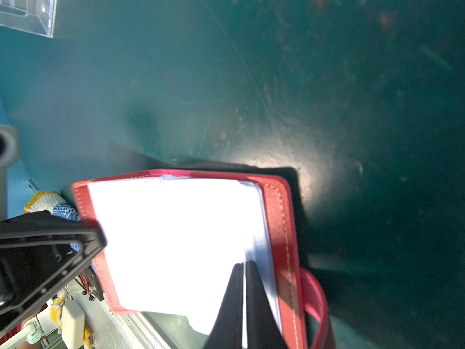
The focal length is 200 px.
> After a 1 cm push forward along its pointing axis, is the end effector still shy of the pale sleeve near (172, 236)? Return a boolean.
True
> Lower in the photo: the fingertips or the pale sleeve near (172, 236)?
The fingertips.
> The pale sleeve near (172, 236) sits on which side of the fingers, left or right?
Left.
